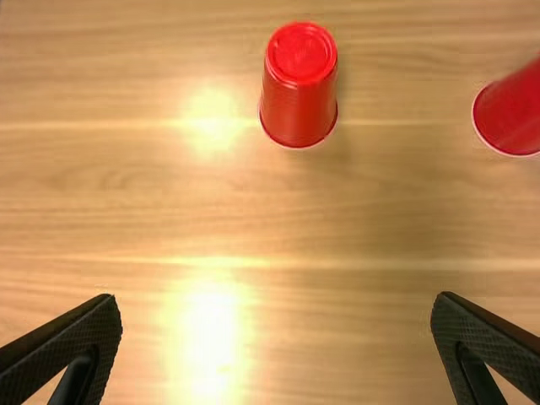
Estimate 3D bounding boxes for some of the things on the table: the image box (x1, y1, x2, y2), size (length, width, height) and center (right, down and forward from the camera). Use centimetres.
- red plastic cup: [259, 23, 338, 148], [7.7, 7.6, 11.3], [3.3, -10.6, 33.6] cm

